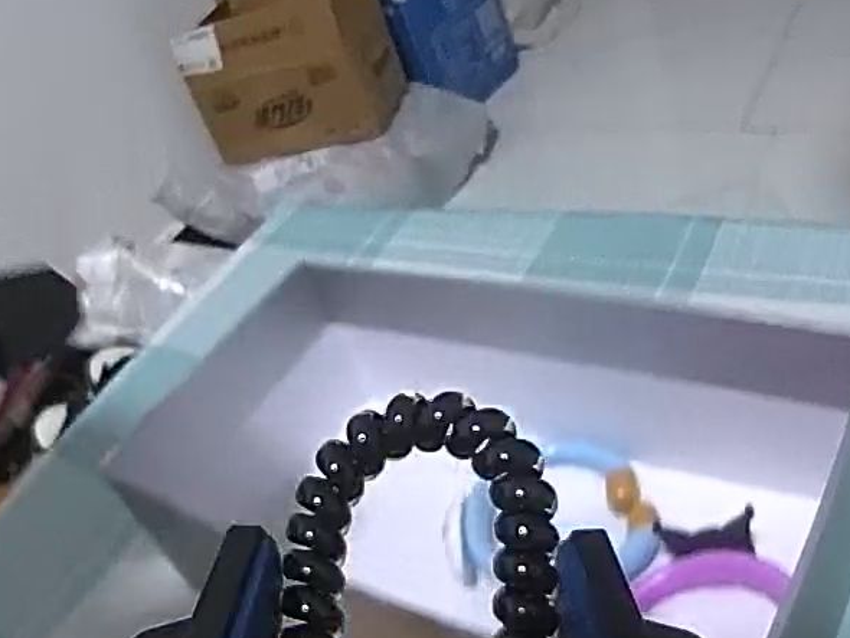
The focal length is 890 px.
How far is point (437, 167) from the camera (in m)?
1.230
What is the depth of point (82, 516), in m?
0.317
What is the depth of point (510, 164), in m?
1.295
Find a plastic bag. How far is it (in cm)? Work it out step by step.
Pixel: (435, 137)
Opposite edges: (193, 227), (491, 123)
Size in the image = √((491 - 193)² + (227 - 123)²) = 316 px
Actual size ≈ 46.1 cm
Distance from the camera = focal length · actual size / size in the image = 890 · 46.1 / 316 = 129.8 cm
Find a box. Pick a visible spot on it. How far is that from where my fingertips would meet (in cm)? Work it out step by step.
Where the fingertips would meet: pixel (427, 567), depth ≈ 12.9 cm
Box: pixel (291, 65), depth ≈ 116.1 cm
Ahead = object depth - fingertip depth = 116.1 - 12.9 = 103.2 cm
Right of the fingertips ≈ -17.4 cm
Down from the fingertips ≈ -38.4 cm
Straight-line distance = √(ahead² + right² + down²) = √(103.2² + (-17.4)² + (-38.4)²) = 111.5 cm
